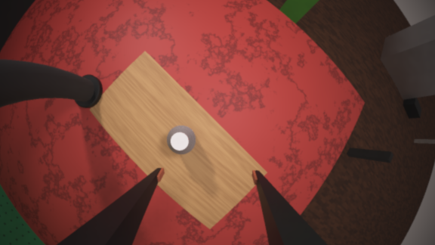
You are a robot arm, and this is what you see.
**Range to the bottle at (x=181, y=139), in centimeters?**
Around 30.4 cm

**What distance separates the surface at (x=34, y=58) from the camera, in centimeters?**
Around 38.3 cm

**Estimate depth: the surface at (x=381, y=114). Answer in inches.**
Around 64.1 in

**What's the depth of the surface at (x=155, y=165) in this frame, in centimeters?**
Around 43.2 cm

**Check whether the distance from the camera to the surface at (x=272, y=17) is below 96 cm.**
Yes

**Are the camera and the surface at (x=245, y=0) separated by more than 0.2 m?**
Yes

